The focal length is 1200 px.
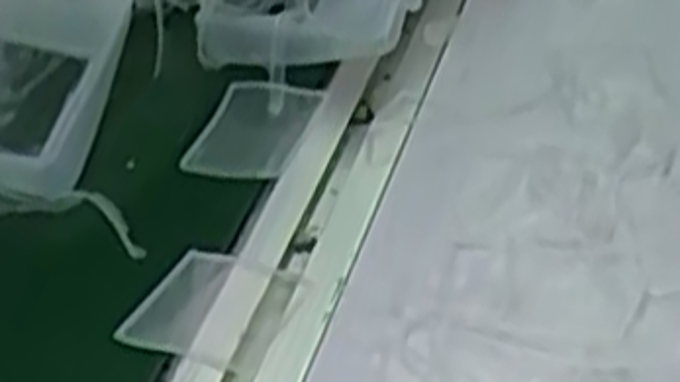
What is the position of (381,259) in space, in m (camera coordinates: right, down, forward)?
(0.014, 0.023, 0.405)

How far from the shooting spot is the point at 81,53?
48.0cm

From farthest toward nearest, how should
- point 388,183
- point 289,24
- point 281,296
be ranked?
point 289,24, point 388,183, point 281,296

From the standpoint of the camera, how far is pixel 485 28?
1.716ft

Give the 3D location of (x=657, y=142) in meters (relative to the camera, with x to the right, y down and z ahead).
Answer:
(0.120, -0.018, 0.445)

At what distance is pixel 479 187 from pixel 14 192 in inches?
6.91

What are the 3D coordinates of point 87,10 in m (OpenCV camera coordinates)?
(-0.102, -0.073, 0.491)

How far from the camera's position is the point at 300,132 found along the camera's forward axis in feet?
1.563

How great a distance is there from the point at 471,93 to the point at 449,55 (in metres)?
0.029

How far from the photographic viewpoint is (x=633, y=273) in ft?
1.265

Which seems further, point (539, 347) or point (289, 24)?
point (289, 24)

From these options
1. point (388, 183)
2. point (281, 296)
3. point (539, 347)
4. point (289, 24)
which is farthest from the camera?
point (289, 24)

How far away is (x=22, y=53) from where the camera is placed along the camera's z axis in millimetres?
483

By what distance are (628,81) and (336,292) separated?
0.549 feet

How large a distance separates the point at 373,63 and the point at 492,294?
0.163 metres

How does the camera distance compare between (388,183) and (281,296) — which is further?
(388,183)

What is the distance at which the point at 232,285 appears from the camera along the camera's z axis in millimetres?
404

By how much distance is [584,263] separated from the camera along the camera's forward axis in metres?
0.389

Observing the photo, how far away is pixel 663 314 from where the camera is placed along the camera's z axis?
0.370 meters

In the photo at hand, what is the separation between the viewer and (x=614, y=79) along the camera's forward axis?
0.487 metres

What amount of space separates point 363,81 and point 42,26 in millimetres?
133

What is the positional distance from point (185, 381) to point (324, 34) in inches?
6.69

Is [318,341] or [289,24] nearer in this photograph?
[318,341]
